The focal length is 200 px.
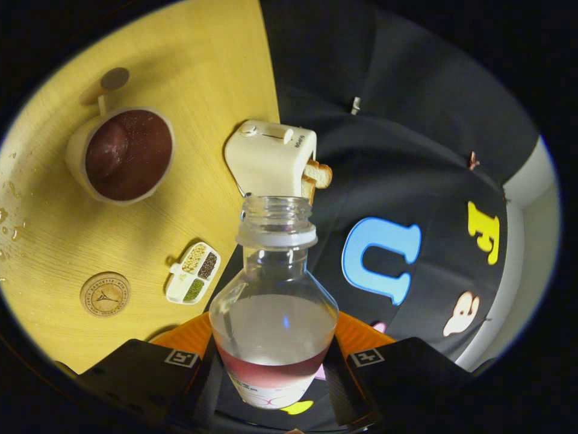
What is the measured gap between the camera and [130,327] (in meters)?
0.21

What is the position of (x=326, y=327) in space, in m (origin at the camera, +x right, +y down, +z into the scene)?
(0.019, 0.061, 0.080)

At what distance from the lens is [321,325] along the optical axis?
79 mm

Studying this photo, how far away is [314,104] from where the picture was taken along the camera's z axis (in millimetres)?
881

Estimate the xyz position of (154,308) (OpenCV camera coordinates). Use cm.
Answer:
(-26.2, 20.5, 28.0)

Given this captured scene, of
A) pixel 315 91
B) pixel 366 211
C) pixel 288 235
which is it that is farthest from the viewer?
pixel 315 91

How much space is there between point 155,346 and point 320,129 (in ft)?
3.35

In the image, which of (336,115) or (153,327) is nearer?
(153,327)

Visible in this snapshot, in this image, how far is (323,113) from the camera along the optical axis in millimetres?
887

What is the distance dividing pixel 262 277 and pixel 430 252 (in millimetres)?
784

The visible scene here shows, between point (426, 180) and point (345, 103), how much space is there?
22.84 inches

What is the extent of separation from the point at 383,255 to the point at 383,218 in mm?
158

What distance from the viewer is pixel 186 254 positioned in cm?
34.1

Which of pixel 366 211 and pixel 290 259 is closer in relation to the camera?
pixel 290 259

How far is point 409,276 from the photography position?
588 mm

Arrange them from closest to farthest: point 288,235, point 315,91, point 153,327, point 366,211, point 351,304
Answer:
point 288,235 < point 153,327 < point 351,304 < point 366,211 < point 315,91

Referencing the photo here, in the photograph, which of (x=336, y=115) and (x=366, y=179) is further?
(x=336, y=115)

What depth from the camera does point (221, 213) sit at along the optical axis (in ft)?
1.49

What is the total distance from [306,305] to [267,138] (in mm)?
362

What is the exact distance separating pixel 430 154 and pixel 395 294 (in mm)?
798

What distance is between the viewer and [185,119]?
0.26 metres

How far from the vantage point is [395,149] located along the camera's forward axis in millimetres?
811

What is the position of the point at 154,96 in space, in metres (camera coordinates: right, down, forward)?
(-0.184, -0.200, 0.177)
